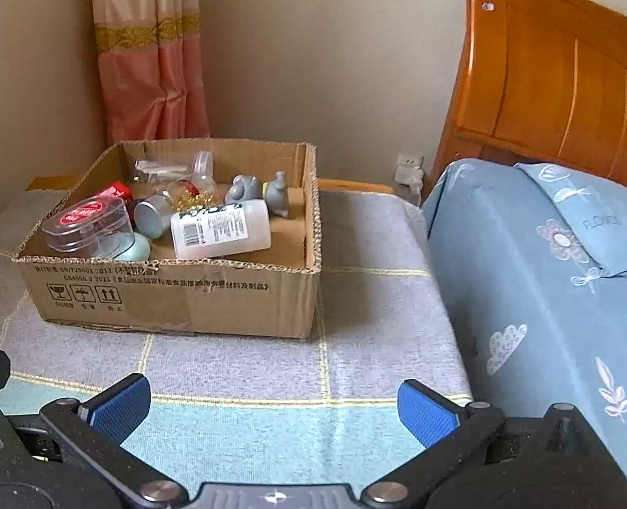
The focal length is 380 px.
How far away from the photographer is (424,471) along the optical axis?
0.06 m

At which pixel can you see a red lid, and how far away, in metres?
(90, 226), 0.279 metres

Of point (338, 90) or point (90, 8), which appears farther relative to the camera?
point (338, 90)

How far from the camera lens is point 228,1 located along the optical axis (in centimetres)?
86.1

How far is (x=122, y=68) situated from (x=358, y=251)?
635mm

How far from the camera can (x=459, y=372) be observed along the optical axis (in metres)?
0.30

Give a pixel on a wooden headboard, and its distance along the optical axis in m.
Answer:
(573, 76), 0.835 m

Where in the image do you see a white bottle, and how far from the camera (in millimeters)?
(222, 233), 307 millimeters

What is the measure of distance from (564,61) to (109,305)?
120.0 cm

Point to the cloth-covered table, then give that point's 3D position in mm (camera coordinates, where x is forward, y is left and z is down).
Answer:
(371, 267), at (398, -61, 13)

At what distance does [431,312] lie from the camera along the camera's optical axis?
1.172ft

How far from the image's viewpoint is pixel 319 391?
27.7 centimetres

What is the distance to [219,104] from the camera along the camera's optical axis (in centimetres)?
104.8

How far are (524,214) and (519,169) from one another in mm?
261

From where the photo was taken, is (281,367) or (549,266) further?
(549,266)

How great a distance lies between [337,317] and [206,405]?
0.456ft

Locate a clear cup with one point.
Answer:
(165, 169)

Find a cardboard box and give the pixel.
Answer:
(185, 298)

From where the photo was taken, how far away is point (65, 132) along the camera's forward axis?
632 millimetres

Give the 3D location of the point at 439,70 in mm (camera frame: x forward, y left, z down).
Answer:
(998, -376, -545)

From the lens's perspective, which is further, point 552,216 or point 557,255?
point 552,216

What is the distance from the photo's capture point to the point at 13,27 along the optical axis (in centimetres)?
38.9

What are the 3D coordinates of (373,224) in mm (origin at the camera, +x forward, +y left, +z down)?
(459, -72, -37)
